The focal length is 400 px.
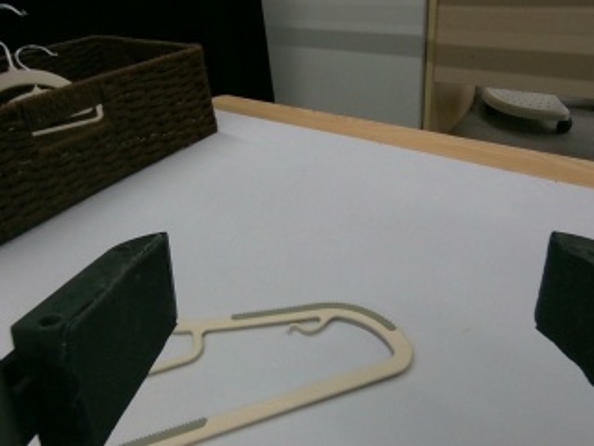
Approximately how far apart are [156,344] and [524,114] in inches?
75.97

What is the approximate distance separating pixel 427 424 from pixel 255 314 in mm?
138

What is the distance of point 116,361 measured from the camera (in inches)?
2.84

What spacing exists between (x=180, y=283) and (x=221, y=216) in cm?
9.4

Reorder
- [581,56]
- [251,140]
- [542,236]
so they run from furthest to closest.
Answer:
[581,56] → [251,140] → [542,236]

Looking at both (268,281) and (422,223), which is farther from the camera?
(422,223)

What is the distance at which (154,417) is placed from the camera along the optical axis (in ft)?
0.819

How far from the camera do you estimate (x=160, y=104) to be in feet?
1.663

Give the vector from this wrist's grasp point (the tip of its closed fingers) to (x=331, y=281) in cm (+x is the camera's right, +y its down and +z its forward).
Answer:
(1.3, 4.0, 20.9)

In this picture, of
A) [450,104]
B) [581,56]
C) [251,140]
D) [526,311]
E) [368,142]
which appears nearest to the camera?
[526,311]

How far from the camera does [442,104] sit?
1.605 metres

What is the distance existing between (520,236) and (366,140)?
26.6 centimetres

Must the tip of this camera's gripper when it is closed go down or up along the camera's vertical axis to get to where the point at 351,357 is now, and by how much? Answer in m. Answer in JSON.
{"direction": "down", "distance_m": 0.082}

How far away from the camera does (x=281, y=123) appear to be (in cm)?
58.8

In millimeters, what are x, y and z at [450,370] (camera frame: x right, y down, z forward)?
(95, 91, 244)

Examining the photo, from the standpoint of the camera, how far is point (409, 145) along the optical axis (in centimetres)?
51.4

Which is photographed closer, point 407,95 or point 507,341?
point 507,341

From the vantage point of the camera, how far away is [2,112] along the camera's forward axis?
0.388m

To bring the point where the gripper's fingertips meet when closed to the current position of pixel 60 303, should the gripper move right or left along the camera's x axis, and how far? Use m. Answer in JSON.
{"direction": "left", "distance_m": 0.053}

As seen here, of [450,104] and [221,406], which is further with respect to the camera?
[450,104]

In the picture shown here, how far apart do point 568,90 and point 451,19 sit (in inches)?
17.20

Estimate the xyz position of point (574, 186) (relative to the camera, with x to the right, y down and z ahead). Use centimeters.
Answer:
(26.8, -3.5, 37.3)

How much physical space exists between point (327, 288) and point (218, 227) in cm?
14.1

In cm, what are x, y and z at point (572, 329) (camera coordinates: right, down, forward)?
(5.7, 2.2, 7.9)

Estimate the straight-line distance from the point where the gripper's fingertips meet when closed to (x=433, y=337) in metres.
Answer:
0.185

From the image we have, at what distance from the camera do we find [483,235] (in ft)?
1.110

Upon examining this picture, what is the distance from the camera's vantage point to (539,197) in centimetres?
36.7
